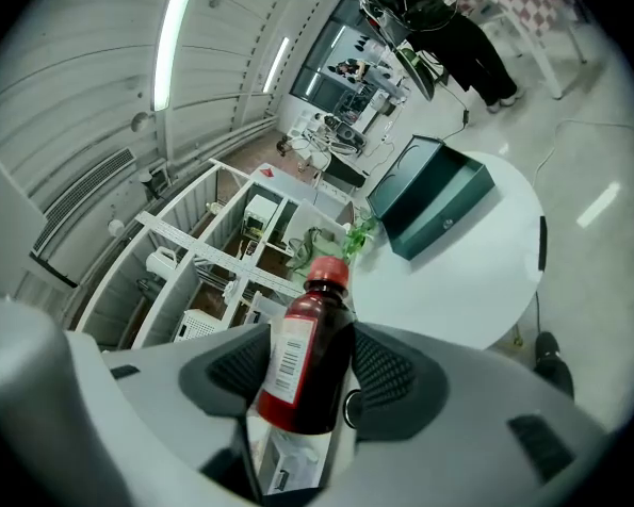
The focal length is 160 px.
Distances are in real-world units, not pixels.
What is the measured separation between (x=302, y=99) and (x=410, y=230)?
16.537 ft

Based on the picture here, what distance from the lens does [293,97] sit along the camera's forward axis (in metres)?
3.215

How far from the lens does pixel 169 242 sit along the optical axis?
3.870ft

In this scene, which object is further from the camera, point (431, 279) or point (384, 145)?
point (384, 145)

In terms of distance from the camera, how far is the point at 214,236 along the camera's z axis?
4.202 ft

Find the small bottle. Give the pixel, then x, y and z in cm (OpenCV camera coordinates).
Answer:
[304, 369], at (-0.8, 7.4, 9.2)

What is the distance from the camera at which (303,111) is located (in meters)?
3.342

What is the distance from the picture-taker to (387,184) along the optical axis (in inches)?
16.75

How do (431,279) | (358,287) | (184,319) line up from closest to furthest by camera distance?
(431,279), (358,287), (184,319)

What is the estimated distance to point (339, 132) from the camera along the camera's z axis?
3.089 meters

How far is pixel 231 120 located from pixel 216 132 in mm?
500

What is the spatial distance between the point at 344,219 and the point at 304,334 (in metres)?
1.504

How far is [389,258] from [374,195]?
0.667 feet

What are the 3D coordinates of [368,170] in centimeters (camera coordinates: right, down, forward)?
(90.0, -142.2, 253.8)

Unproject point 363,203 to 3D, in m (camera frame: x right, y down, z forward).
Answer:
(0.683, -0.712, 2.227)

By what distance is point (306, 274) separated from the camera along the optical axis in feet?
3.921

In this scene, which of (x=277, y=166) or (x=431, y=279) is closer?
(x=431, y=279)

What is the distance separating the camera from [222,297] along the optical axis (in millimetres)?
1432
